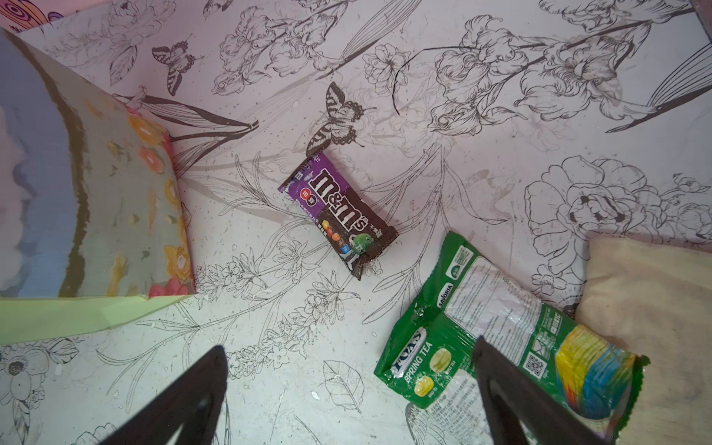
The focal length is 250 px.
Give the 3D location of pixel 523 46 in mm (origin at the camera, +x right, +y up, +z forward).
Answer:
(184, 169, 265)

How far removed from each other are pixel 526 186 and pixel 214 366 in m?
0.273

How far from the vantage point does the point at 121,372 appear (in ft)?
0.899

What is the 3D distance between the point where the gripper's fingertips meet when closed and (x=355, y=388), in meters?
0.164

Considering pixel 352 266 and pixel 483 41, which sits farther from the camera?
pixel 483 41

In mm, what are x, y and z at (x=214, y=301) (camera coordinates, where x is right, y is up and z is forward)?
(-146, -84, 271)

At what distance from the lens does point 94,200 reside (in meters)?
0.186

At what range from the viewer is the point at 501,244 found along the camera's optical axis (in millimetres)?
232

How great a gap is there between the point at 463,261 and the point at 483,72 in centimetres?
19.2

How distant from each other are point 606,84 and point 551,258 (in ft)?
0.559

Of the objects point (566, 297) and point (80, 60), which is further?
point (80, 60)

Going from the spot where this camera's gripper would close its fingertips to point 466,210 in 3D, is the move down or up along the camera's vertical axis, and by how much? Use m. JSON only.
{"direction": "up", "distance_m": 0.058}

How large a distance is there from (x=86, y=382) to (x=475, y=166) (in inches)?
18.68

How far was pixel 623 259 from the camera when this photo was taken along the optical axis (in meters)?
0.198

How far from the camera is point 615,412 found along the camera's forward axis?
0.167m

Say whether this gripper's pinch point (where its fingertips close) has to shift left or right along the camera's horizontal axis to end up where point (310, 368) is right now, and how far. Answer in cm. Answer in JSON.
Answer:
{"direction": "left", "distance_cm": 3.8}

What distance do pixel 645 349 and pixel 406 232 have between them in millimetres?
195

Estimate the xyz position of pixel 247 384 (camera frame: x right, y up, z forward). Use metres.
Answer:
(-0.100, -0.153, 0.247)

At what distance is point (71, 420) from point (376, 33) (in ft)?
1.756

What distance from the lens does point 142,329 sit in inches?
11.04

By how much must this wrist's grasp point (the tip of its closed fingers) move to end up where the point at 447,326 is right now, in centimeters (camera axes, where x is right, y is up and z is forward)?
(7.7, -3.0, 10.4)

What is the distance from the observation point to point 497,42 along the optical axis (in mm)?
271

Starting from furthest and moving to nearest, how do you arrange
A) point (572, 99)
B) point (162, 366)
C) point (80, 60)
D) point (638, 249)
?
point (80, 60) > point (162, 366) > point (572, 99) > point (638, 249)

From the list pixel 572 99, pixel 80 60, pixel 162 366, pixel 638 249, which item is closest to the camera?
pixel 638 249

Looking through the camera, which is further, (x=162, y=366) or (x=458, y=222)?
(x=162, y=366)

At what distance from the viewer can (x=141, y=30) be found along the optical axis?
38.3cm

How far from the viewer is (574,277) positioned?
21.6 cm
